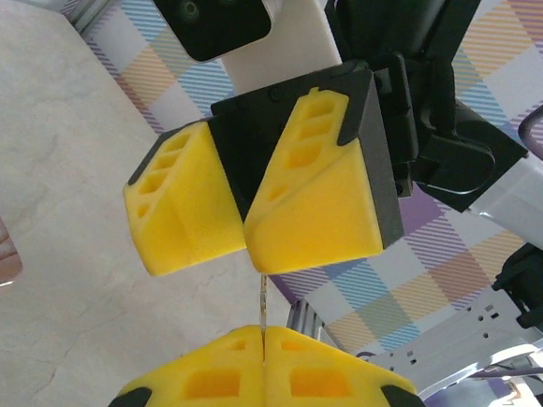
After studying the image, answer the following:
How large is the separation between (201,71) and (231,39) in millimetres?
623

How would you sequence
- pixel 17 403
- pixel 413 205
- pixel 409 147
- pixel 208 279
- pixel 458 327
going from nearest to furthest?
1. pixel 409 147
2. pixel 17 403
3. pixel 458 327
4. pixel 208 279
5. pixel 413 205

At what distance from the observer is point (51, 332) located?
0.32m

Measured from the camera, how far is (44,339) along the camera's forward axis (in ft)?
1.02

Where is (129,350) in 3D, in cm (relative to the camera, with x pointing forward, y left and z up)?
(37.4, 14.8, -15.3)

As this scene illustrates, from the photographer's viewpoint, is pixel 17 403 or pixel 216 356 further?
pixel 17 403

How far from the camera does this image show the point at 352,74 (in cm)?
12.7

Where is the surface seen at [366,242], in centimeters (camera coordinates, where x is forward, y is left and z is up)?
(10.0, -2.6, -1.1)

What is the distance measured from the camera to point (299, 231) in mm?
93

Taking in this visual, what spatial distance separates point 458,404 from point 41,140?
2.496ft

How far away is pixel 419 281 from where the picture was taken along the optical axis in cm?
76.4

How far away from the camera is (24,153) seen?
409 millimetres

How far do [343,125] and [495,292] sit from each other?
0.39 meters

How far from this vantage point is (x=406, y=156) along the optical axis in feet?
0.50

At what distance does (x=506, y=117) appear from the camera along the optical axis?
65.1cm

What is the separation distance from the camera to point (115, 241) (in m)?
0.45

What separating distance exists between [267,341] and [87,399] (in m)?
0.31

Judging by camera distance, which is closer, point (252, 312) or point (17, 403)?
point (17, 403)

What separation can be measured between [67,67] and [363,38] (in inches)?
21.86

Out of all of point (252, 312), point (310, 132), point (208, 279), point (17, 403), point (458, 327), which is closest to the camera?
point (310, 132)

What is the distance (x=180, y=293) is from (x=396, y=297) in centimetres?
49.1

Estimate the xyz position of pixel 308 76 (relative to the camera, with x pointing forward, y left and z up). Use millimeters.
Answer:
(146, -15, 50)

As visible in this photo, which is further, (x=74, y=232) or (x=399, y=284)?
(x=399, y=284)
